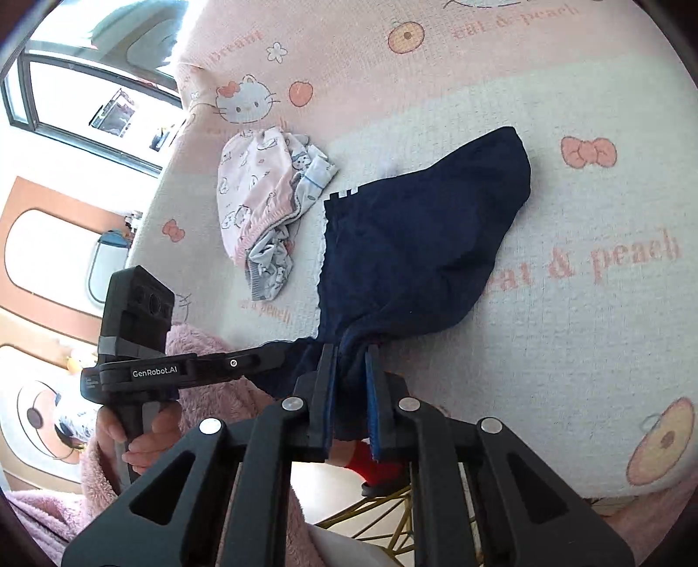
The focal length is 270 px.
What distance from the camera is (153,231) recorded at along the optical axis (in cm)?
46.1

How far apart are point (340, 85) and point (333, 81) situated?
0.070 feet

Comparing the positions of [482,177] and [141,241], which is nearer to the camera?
[482,177]

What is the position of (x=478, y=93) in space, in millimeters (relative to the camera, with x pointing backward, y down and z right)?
(-221, -230, 154)

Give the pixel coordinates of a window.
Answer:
[87, 95]

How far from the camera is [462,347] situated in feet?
0.62

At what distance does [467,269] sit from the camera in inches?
7.07

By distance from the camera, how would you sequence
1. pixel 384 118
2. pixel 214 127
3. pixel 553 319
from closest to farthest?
pixel 553 319 < pixel 384 118 < pixel 214 127

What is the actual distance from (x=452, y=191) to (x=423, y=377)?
0.498 ft

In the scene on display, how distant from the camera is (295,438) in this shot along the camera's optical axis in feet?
0.23

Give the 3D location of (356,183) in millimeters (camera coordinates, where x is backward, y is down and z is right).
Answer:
(-338, -144, 13)

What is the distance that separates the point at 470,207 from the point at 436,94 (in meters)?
0.22

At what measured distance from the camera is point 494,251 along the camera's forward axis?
0.18m

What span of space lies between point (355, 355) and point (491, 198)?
15.4 centimetres

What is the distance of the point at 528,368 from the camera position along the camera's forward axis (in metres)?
0.15

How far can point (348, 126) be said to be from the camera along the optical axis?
0.39 meters

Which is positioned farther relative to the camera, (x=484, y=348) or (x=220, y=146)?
(x=220, y=146)

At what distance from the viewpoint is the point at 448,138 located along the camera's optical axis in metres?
0.24
